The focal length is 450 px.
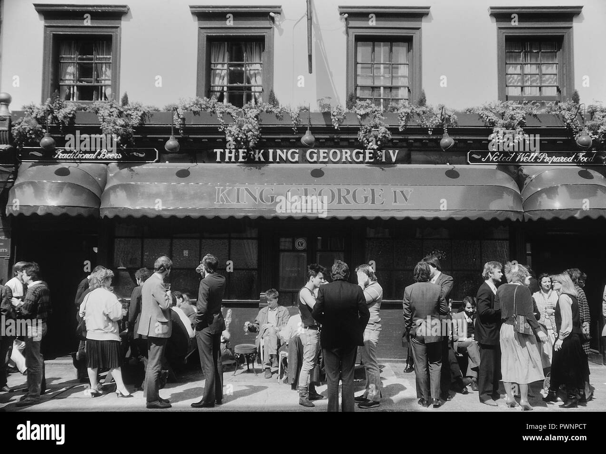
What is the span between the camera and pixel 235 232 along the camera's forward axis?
9.96m

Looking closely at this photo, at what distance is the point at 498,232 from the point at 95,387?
27.6 ft

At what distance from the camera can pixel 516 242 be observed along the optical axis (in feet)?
31.5

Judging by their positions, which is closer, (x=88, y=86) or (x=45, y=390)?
(x=45, y=390)

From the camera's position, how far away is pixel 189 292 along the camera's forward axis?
9.89 meters

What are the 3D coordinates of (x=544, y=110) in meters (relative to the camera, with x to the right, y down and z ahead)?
(5.15, -2.48, 9.53)

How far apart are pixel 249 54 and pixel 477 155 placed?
553 cm

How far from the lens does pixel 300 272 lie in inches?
391

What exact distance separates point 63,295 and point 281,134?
243 inches

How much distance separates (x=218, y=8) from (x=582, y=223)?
9257mm

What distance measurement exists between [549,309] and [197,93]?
322 inches

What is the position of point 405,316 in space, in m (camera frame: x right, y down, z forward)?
(1.59, 1.39, 6.93)

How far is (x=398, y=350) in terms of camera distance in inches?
374

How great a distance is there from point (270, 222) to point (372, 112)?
3.20m

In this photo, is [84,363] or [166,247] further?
[166,247]

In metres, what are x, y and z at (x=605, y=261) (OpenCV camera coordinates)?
(6.48, 0.74, 9.58)

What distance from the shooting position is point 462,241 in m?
9.82

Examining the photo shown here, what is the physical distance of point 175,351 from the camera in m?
7.89

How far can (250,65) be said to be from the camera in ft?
33.1

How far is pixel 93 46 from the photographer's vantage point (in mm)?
10195
